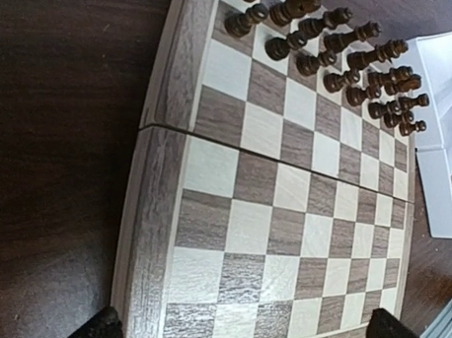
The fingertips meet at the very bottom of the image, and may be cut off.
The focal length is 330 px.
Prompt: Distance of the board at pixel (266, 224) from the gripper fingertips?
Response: 10.5 cm.

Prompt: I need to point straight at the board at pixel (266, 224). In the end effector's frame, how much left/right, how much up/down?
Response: 1.3 cm right; 3.1 cm down.

